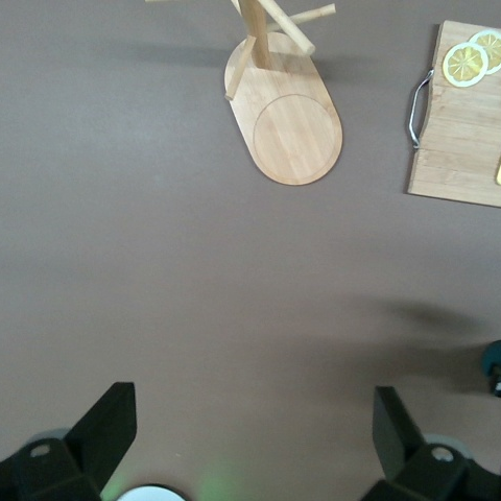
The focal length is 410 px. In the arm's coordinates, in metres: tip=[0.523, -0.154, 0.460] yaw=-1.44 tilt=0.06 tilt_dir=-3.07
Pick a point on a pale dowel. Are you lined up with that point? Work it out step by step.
Pale dowel: pixel (251, 41)
Going straight down, the gripper lands at: (275, 251)
Gap right in the picture ≈ -0.018 m
Gap up in the picture ≈ 0.254 m
Picture right, in the arm's axes = (cos(yaw), sin(yaw)) = (cos(-1.44), sin(-1.44)) = (0.130, -0.991)
Picture up, in the arm's axes = (-sin(yaw), cos(yaw)) = (0.991, 0.130)
Move = gap right * picture right + gap up * picture up = -0.018 * (0.130, -0.991) + 0.254 * (0.991, 0.130) = (0.249, 0.051) m
Target = tip + move = (0.523, -0.154) + (0.249, 0.051) = (0.772, -0.103) m
Distance to move = sqrt(0.249^2 + 0.051^2) = 0.254 m
Lined up (within 0.02 m)? 0.254 >= 0.02, so no
